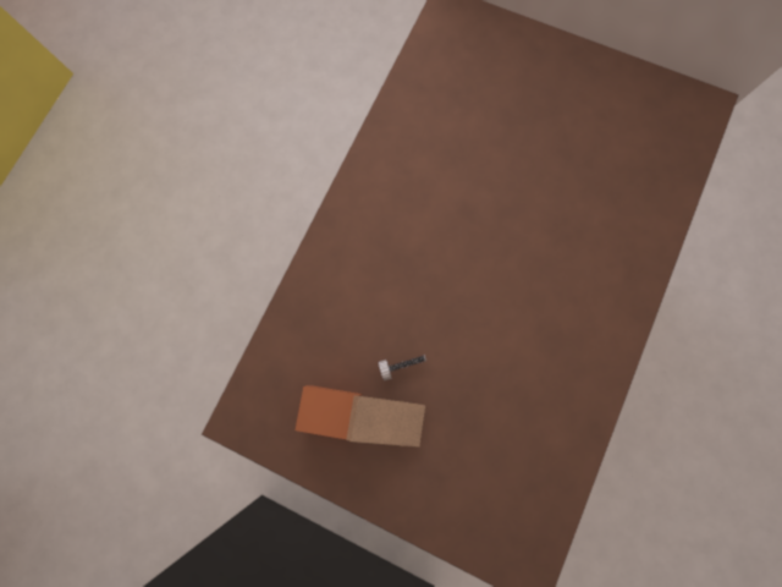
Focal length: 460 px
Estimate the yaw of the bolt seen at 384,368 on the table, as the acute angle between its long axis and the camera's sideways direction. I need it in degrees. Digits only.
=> 17
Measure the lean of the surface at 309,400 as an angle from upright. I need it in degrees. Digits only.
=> 90
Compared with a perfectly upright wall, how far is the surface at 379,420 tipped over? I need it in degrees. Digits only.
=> 55
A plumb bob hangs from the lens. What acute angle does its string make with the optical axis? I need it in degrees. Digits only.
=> 11
